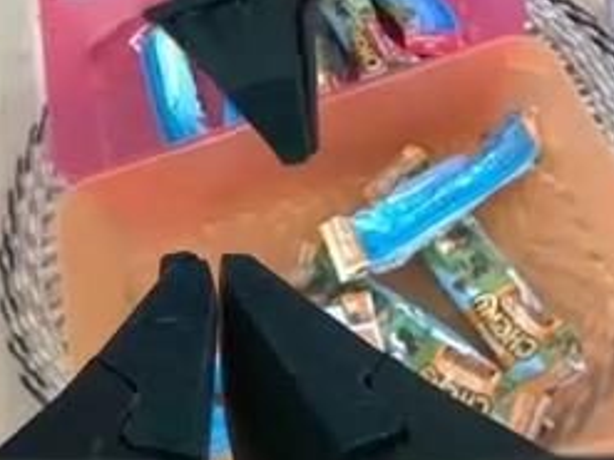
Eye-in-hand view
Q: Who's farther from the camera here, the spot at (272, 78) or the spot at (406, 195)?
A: The spot at (406, 195)
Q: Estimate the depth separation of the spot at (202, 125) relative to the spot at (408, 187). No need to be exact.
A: Around 0.07 m
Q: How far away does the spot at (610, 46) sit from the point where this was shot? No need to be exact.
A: Around 0.47 m
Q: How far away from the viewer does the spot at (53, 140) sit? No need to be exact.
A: Around 0.42 m
